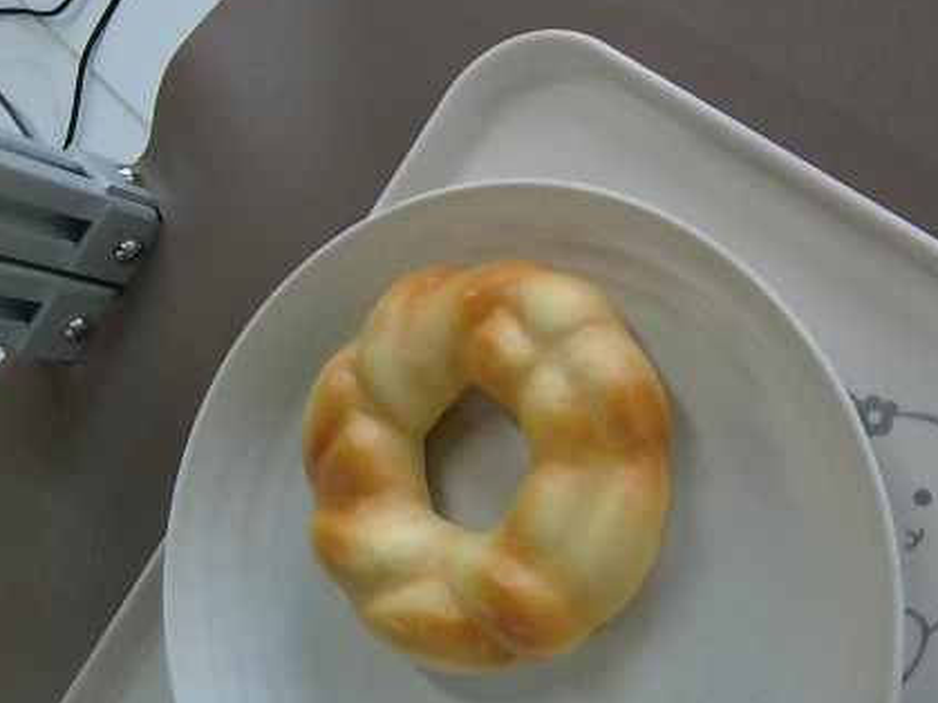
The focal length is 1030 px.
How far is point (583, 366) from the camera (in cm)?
23.5
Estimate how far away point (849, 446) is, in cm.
23.0
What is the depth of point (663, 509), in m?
0.237
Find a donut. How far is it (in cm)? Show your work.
Position in the image: (516, 594)
Endpoints: (485, 265), (485, 670)
Size in the image = 670 - 265 = 405 px
Real size ~ 9.5 cm
Distance from the camera = focal length * real size / size in the image = 1030 * 9.5 / 405 = 24.2 cm
